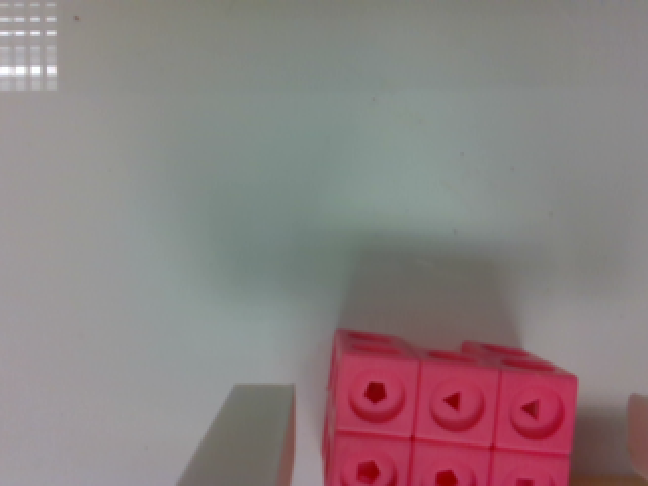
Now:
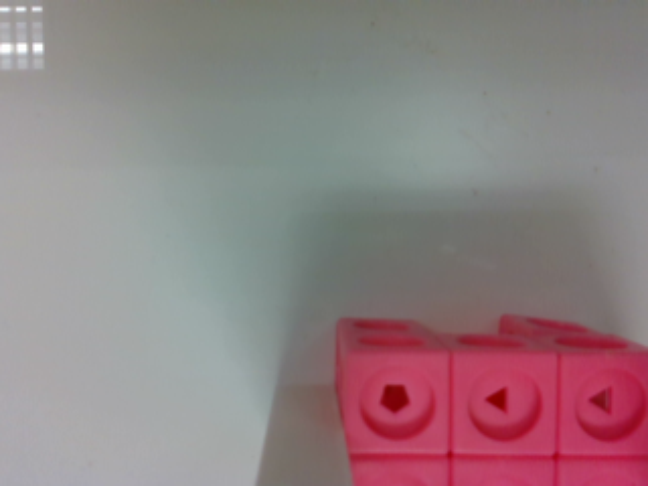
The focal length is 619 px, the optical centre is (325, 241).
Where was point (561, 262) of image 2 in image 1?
[514, 291]
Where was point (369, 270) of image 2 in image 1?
[360, 294]
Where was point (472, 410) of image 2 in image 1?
[433, 406]
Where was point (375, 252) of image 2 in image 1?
[365, 280]
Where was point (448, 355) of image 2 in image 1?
[418, 363]
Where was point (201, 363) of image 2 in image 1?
[224, 367]
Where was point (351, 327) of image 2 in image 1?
[346, 336]
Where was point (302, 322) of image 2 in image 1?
[306, 336]
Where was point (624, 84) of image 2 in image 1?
[564, 150]
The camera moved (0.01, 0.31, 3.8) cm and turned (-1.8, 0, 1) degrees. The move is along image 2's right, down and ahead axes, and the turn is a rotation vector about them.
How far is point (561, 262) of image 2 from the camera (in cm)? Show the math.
In image 1: (514, 291)
Lens distortion: small
With the camera's turn undone = (514, 291) rotated by (1.8, 0, -1) degrees = (514, 268)
Shift in x = 514 - 561 = -47 px
Pixels from centre = 514 - 325 = 189 px
Depth = (focal length * move right - pixels from centre * move ahead) / shift = (619 * 0.01 - 189 * 3.8) / (-47) = (6.19 - 718.2) / (-47) = -712.01 / (-47) = 15.1 cm
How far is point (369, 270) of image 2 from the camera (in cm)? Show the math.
In image 1: (360, 294)
Lens distortion: small
With the camera's turn undone = (360, 294) rotated by (1.8, 0, -1) degrees = (361, 274)
Shift in x = 361 - 369 = -8 px, too small to triangulate
Depth by eye ≈ 14.9 cm
